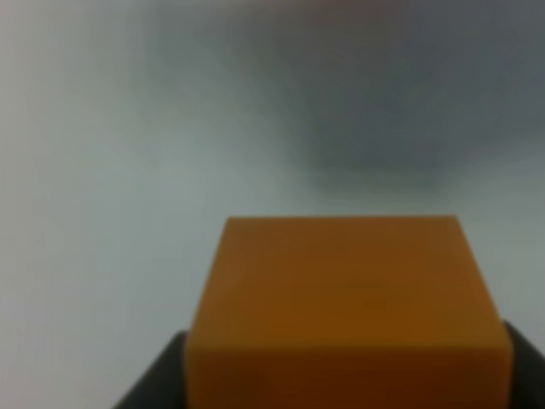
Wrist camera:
Which is the far one, the surface at (109, 71) or the plain orange matte cube seen at (345, 334)?

The surface at (109, 71).

Which is at a greater distance from the camera, the surface at (97, 246) or the surface at (239, 20)?

The surface at (97, 246).

Please verify whether the lens is less than 46 centimetres from the surface at (12, 65). (yes/no)

Yes.

Estimate how far from the lens the surface at (44, 7) is.

18.5 centimetres.

Is the surface at (85, 315) more than 11 centimetres from where the picture was taken? (yes/no)

Yes.

Please compute the straight-line distance between the surface at (85, 315) and the plain orange matte cube seen at (345, 334).

13.2 centimetres.

